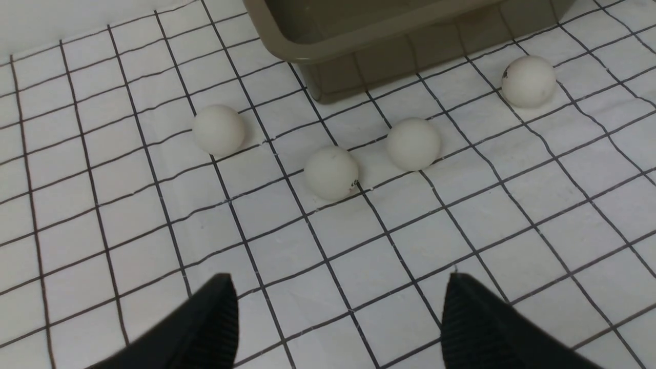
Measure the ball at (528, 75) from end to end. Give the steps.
True size ≈ 4.0 cm
Edge pixels: (528, 56), (528, 107)
Size in pixels = 107 − 56 = 51 px
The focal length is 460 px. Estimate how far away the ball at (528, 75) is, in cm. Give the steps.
Depth = focal length × true size / size in pixels = 460 × 4.0 / 51 = 36.1 cm
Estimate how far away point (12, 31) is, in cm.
43.9
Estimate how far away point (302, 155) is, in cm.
37.6
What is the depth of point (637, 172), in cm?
34.8
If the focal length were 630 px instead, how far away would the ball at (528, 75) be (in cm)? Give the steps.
Depth = focal length × true size / size in pixels = 630 × 4.0 / 51 = 49.4 cm
